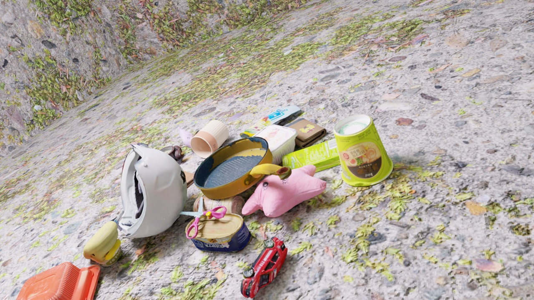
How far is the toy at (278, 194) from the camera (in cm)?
81.5
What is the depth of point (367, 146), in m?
0.75
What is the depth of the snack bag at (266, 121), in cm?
120.1
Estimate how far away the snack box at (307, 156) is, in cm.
93.0
